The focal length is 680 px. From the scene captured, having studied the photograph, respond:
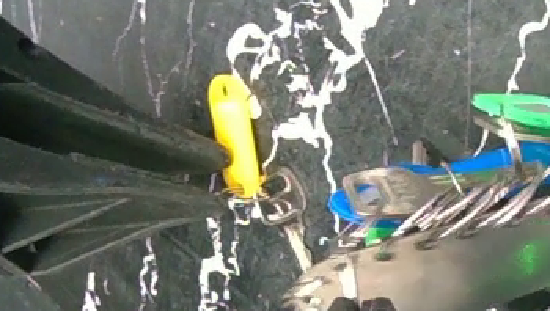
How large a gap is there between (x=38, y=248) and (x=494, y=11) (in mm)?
186

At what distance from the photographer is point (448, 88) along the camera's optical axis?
0.703 feet

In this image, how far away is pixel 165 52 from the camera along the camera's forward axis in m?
0.301

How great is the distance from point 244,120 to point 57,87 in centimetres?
6.6

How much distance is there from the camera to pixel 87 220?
10.62 inches

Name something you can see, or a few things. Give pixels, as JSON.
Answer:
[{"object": "keyring", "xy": [546, 253]}]

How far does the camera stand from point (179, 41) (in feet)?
0.961

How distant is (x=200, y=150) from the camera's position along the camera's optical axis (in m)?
0.270

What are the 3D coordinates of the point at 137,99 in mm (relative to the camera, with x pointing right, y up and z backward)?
(-59, 24, -320)

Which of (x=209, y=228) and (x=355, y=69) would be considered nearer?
(x=355, y=69)

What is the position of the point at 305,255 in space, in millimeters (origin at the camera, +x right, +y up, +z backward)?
(13, -40, -271)

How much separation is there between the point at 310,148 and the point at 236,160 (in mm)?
34

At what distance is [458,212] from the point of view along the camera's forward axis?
15.7cm

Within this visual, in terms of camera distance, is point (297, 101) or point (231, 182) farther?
point (231, 182)

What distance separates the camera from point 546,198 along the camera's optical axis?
14.9 cm

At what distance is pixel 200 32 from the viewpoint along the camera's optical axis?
0.284 meters

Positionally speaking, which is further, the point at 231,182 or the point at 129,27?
the point at 129,27

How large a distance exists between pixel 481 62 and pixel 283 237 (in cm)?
11.2
